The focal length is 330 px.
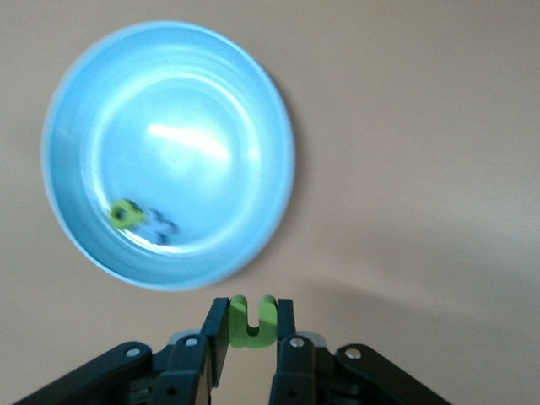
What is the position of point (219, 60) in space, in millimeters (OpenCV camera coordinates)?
(-40, -110, 245)

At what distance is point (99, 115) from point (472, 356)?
0.348 metres

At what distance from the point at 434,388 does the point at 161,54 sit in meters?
0.332

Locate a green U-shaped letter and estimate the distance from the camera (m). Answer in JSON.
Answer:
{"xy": [252, 340], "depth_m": 0.153}

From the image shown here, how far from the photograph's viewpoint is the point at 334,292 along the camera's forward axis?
0.253 meters

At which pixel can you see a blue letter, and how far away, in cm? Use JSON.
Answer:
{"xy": [159, 229], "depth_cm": 26.6}

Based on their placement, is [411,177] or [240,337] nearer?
[240,337]

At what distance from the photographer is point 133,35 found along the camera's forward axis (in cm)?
24.5

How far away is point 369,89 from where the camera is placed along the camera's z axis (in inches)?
9.48

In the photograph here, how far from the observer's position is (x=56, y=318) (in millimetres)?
296

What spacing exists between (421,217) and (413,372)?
0.390ft

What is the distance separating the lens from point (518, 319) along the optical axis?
0.233m

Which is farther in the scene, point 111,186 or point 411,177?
point 111,186

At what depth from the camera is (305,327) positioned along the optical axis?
0.259 metres

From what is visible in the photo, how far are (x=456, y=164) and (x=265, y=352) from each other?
0.205m

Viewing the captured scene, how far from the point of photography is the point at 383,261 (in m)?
0.246

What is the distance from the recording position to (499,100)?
0.745 ft

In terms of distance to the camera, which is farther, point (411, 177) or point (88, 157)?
point (88, 157)

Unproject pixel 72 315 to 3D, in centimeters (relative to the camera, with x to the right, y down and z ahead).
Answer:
(-18.1, 9.9, 29.3)
